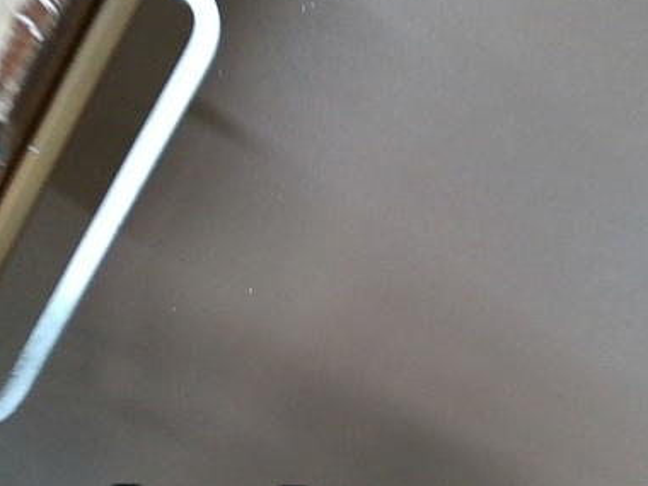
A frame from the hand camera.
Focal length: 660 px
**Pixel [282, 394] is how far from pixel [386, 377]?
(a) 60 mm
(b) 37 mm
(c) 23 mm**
a

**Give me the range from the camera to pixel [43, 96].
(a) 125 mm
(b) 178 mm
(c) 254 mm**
b

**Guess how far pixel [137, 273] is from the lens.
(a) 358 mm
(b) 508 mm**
a

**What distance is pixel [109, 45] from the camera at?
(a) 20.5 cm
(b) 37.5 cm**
a

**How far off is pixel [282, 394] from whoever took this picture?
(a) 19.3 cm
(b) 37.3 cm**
b

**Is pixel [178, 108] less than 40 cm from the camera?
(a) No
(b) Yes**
b

